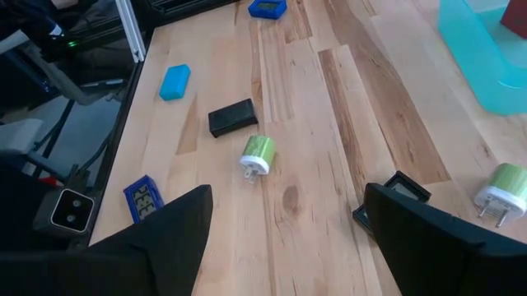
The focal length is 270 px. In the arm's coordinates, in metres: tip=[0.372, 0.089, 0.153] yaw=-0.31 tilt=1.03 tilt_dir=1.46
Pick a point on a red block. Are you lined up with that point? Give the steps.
Red block: pixel (513, 19)
Where the gripper would land, going straight down: (338, 273)
Offset right in the image ≈ 0.246 m
Offset up in the image ≈ 0.261 m
Image right, in the arm's axes = (cos(yaw), sin(yaw)) = (cos(-0.31), sin(-0.31)) = (0.952, -0.305)
Image up, in the arm's axes = (-sin(yaw), cos(yaw)) = (0.305, 0.952)
Move = offset right * image right + offset up * image up = 0.246 * (0.952, -0.305) + 0.261 * (0.305, 0.952) = (0.314, 0.173) m
Target = tip + move = (0.372, 0.089) + (0.314, 0.173) = (0.686, 0.262) m
Distance to move = sqrt(0.314^2 + 0.173^2) = 0.359 m
Lined up (within 0.02 m)? 0.359 >= 0.02, so no
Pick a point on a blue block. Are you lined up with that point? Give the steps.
Blue block: pixel (178, 72)
Where the gripper would land, going straight down: (338, 273)
Offset right in the image ≈ -0.206 m
Offset up in the image ≈ 0.306 m
Image right, in the arm's axes = (cos(yaw), sin(yaw)) = (cos(-0.31), sin(-0.31)) = (0.952, -0.305)
Image up, in the arm's axes = (-sin(yaw), cos(yaw)) = (0.305, 0.952)
Move = offset right * image right + offset up * image up = -0.206 * (0.952, -0.305) + 0.306 * (0.305, 0.952) = (-0.103, 0.354) m
Target = tip + move = (0.372, 0.089) + (-0.103, 0.354) = (0.269, 0.443) m
Distance to move = sqrt((-0.103)^2 + 0.354^2) = 0.369 m
Lined up (within 0.02 m)? 0.369 >= 0.02, so no
